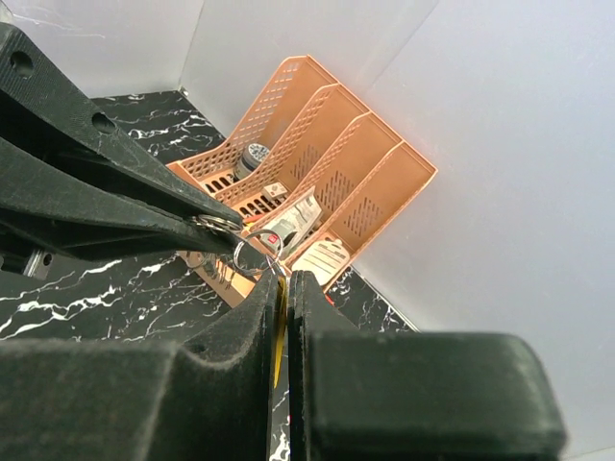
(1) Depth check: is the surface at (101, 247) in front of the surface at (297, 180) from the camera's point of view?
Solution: yep
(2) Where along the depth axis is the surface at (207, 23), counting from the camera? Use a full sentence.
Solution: The depth of the surface at (207, 23) is 83 cm.
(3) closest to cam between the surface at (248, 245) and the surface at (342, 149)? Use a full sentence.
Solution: Checking the surface at (248, 245) against the surface at (342, 149), the one with less depth is the surface at (248, 245).
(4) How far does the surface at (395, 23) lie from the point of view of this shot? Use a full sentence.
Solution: The camera sees the surface at (395, 23) at a depth of 64 cm.
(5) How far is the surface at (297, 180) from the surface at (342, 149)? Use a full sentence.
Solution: Between the surface at (297, 180) and the surface at (342, 149), the distance is 14 cm.
